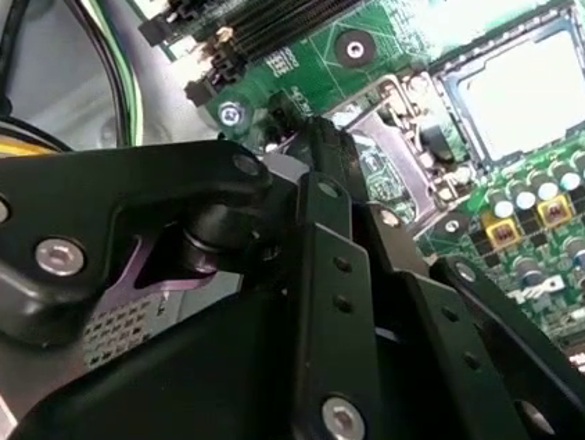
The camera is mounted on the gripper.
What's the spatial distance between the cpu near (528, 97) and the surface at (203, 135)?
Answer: 4.2 in
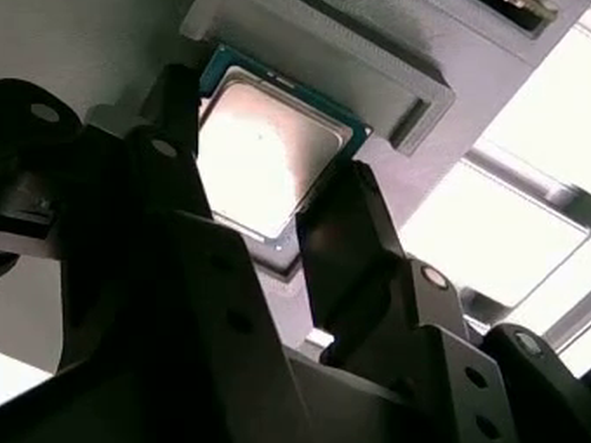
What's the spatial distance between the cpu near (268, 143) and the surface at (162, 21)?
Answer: 1.4 in
